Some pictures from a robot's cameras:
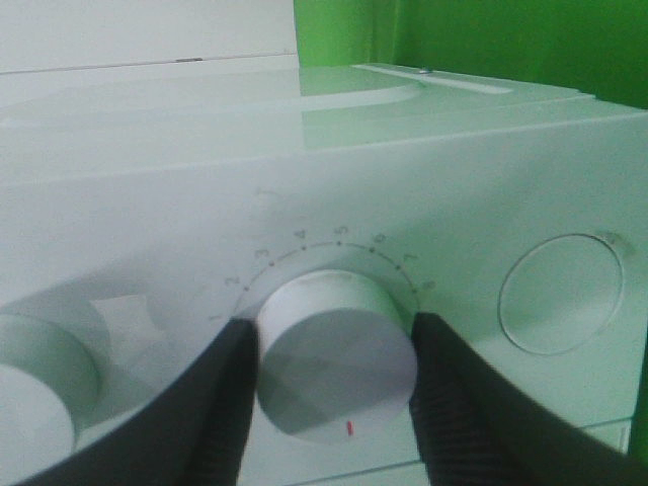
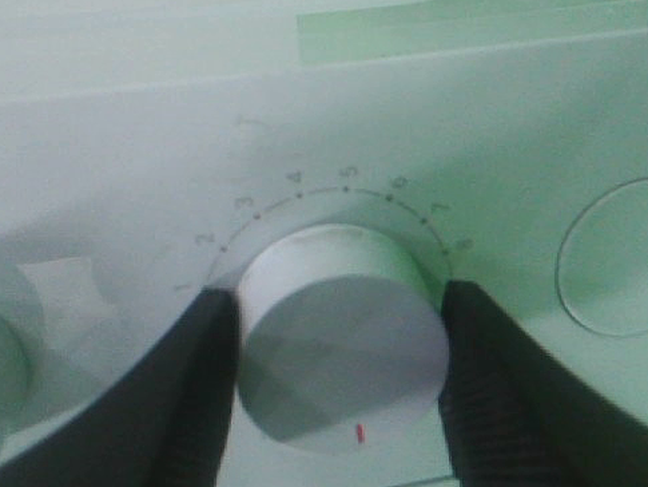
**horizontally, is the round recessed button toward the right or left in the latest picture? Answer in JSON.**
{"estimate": "right"}

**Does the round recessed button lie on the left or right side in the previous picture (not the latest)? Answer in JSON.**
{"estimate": "right"}

